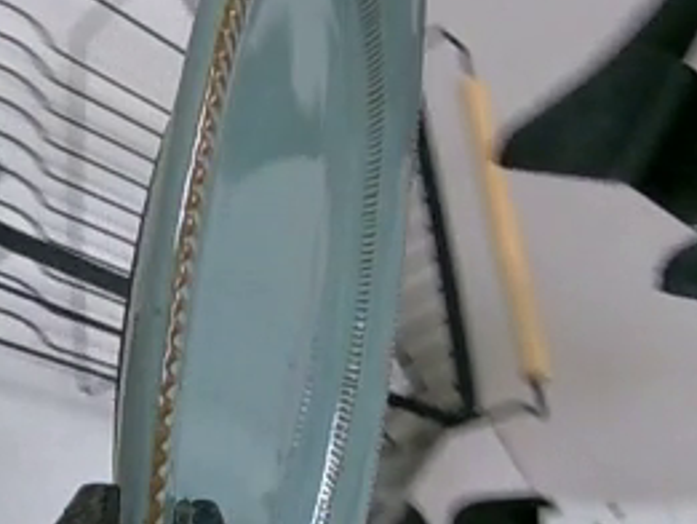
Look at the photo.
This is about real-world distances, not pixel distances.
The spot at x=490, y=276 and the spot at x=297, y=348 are 53.9 centimeters apart.
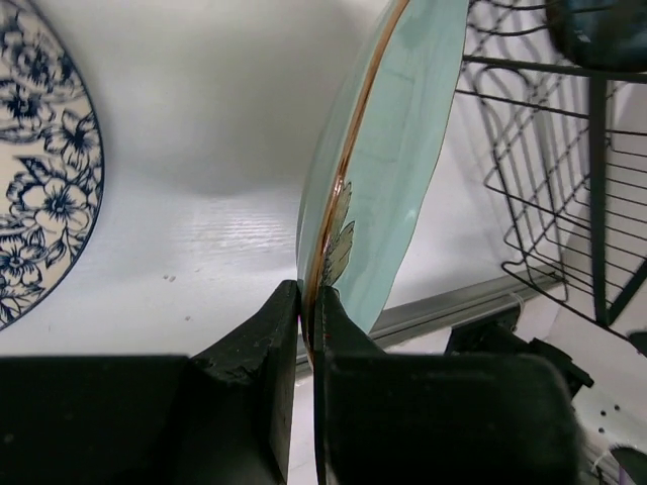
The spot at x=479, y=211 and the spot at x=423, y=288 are 12.1 centimeters apart.
